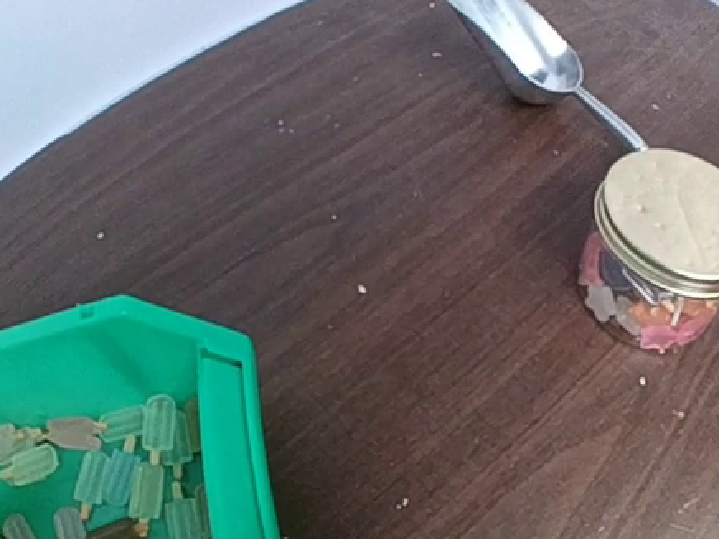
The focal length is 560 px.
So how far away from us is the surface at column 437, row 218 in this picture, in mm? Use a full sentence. From the viewpoint of this photo, the surface at column 437, row 218 is 316 mm away.
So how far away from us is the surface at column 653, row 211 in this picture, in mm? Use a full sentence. From the viewpoint of this photo, the surface at column 653, row 211 is 224 mm away.
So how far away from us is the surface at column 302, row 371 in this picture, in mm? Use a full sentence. From the viewpoint of this photo, the surface at column 302, row 371 is 268 mm away.
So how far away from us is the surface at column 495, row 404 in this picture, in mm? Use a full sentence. From the viewpoint of this photo, the surface at column 495, row 404 is 248 mm away.
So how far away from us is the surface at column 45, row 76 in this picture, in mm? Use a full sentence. From the viewpoint of this photo, the surface at column 45, row 76 is 393 mm away.
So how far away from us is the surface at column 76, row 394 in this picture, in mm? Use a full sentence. From the viewpoint of this photo, the surface at column 76, row 394 is 238 mm away.
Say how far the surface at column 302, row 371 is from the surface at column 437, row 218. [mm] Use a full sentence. The Euclidean distance from the surface at column 302, row 371 to the surface at column 437, row 218 measures 118 mm.
